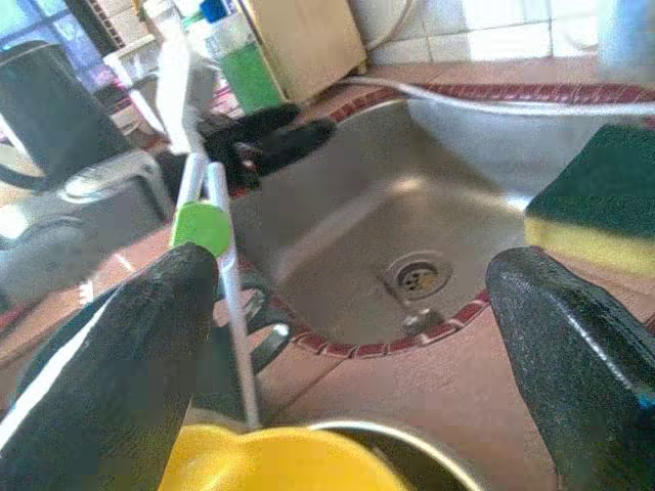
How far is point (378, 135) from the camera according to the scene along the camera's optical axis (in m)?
0.598

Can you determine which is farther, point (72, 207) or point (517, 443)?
point (72, 207)

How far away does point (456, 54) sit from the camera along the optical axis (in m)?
0.547

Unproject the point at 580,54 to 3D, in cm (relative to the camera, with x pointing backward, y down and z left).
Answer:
(-41.2, -18.7, -25.5)

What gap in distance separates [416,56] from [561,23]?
22.7 cm

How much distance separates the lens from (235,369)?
18.8cm

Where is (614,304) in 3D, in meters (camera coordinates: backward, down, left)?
(-0.069, 0.011, -0.048)

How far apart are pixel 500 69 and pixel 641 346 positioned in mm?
489

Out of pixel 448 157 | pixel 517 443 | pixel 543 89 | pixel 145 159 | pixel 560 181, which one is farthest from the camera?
pixel 448 157

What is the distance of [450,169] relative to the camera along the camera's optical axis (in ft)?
1.833

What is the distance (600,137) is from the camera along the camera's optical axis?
26.0 centimetres

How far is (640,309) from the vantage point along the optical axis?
0.626 feet

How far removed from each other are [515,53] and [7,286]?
0.530 metres

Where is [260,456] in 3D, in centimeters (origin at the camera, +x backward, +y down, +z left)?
(-14.8, 7.8, 2.4)

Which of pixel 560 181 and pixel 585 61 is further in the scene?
pixel 585 61

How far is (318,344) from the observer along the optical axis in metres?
0.256

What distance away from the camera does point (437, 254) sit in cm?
51.4

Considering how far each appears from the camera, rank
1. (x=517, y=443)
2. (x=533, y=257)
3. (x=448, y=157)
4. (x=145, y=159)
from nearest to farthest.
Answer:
1. (x=533, y=257)
2. (x=517, y=443)
3. (x=145, y=159)
4. (x=448, y=157)

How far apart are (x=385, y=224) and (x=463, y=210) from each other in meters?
0.114

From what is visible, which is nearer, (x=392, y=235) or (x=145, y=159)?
(x=145, y=159)

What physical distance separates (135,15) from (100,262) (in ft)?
3.101

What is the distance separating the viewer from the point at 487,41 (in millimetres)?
497

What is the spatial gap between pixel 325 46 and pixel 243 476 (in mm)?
603
